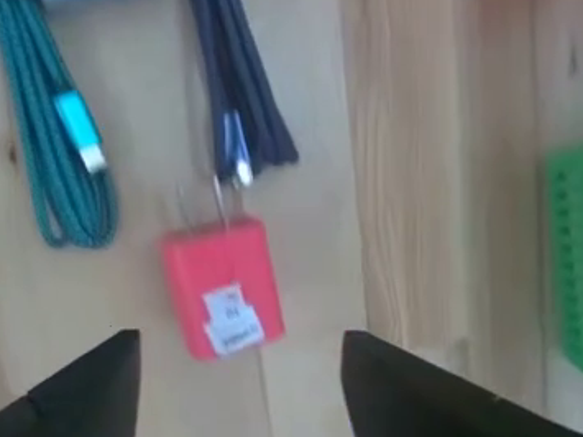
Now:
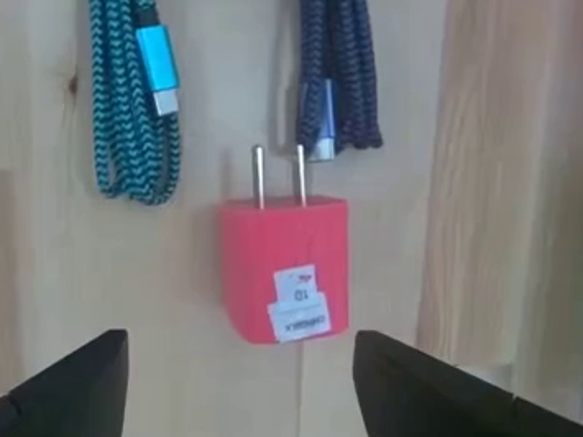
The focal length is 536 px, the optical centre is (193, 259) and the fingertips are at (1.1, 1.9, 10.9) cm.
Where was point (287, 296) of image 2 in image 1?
[220, 315]
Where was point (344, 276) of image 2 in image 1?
[271, 289]
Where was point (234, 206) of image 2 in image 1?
[171, 237]
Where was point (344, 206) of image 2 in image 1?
[260, 226]
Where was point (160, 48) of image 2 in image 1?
[78, 111]
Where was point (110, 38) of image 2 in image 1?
[32, 113]
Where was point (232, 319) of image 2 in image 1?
[182, 339]
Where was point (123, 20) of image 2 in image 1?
[41, 95]
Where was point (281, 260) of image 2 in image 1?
[209, 284]
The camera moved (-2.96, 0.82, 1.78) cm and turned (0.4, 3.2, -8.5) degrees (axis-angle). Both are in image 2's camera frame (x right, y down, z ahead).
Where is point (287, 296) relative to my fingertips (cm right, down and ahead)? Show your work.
Same point in image 1: (220, 315)
Lens distortion: small
Without the rotation = (220, 315) rotated by (-0.4, -3.2, 8.5) degrees = (181, 320)
Parallax in x = 181 - 287 = -106 px
Pixels from centre = 181 - 193 = -12 px
Depth = (focal length * move right - pixels from centre * move ahead) / parallax = (536 * (-2.96) - (-12) * 1.78) / (-106) = (-1586.56 - (-21.36)) / (-106) = -1565.2 / (-106) = 14.8 cm
Right of the camera = (x - centre x) * depth / focal length = (287 - 193) * 14.8 / 536 = 2.6 cm
Down from the camera = (y - centre y) * depth / focal length = (296 - 259) * 14.8 / 536 = 1.0 cm
From the fingertips = (right, down, depth) - fingertips = (2.6, 1.0, 14.8) - (1.1, 1.9, 10.9) = (1.5, -0.9, 3.9) cm
If I closed now, would that point be between the fingertips? no
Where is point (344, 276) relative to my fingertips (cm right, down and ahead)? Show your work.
Same point in image 1: (271, 289)
Lens distortion: small
Without the rotation = (271, 289) rotated by (-0.4, -3.2, 8.5) degrees = (235, 301)
Parallax in x = 235 - 344 = -109 px
Pixels from centre = 235 - 193 = 42 px
Depth = (focal length * move right - pixels from centre * move ahead) / parallax = (536 * (-2.96) - 42 * 1.78) / (-109) = (-1586.56 - 74.76) / (-109) = -1661.32 / (-109) = 15.2 cm
Right of the camera = (x - centre x) * depth / focal length = (344 - 193) * 15.2 / 536 = 4.3 cm
Down from the camera = (y - centre y) * depth / focal length = (276 - 259) * 15.2 / 536 = 0.5 cm
From the fingertips = (right, down, depth) - fingertips = (4.3, 0.5, 15.2) - (1.1, 1.9, 10.9) = (3.2, -1.4, 4.3) cm
If I closed now, would that point be between the fingertips? no
